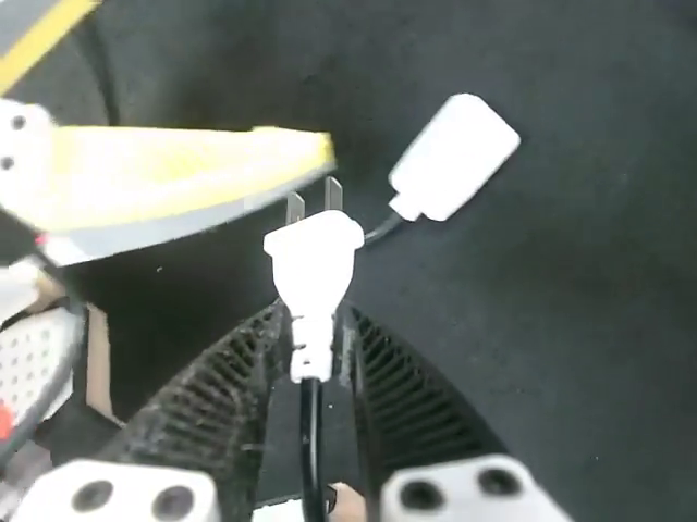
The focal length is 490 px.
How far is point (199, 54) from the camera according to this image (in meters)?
0.22

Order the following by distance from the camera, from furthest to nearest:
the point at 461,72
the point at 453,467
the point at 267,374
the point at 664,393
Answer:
1. the point at 664,393
2. the point at 461,72
3. the point at 267,374
4. the point at 453,467

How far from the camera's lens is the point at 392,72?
21.8cm

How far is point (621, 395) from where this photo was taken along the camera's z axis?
0.26m

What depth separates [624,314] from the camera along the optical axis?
0.25 m

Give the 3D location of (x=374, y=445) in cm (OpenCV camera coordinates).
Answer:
(0.6, 3.3, 8.6)

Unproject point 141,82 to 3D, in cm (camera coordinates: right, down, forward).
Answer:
(-9.0, -7.7, 22.2)

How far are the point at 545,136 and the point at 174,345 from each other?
0.686 feet

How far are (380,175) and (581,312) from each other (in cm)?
12.2

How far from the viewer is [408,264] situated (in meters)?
0.24

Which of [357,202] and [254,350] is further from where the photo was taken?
[357,202]

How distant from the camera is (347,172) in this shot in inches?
9.09

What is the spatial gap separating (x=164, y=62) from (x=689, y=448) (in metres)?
0.33

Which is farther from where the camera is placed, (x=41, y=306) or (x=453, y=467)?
(x=41, y=306)

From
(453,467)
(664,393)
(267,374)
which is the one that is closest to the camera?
(453,467)

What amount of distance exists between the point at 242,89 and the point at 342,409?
171 mm

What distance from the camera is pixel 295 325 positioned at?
0.13 metres

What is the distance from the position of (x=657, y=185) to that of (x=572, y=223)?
0.133 ft

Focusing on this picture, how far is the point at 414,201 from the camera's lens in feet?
0.71

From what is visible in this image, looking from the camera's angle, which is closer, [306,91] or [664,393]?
[306,91]

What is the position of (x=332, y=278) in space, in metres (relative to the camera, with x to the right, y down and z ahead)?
(-0.003, 0.007, 0.140)

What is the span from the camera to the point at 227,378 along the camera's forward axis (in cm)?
10.3

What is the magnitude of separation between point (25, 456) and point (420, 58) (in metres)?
0.29
